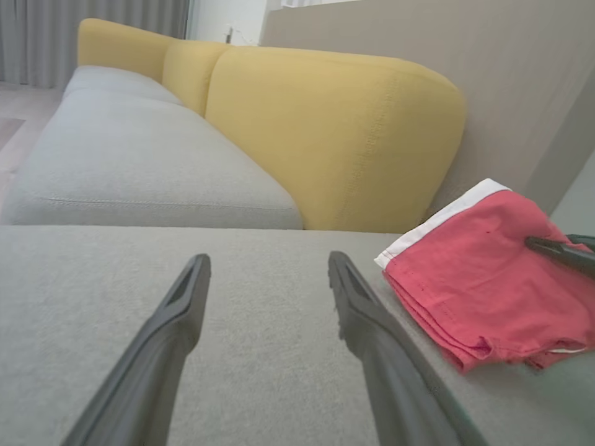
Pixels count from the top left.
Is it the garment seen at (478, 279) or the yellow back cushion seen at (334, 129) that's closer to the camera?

garment

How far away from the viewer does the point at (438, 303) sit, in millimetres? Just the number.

305

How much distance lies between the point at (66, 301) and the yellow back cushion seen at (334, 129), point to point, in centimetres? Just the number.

60.4

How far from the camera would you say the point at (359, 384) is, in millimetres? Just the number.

230

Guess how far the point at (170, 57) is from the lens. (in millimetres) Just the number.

2145

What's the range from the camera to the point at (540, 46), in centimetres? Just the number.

66.3

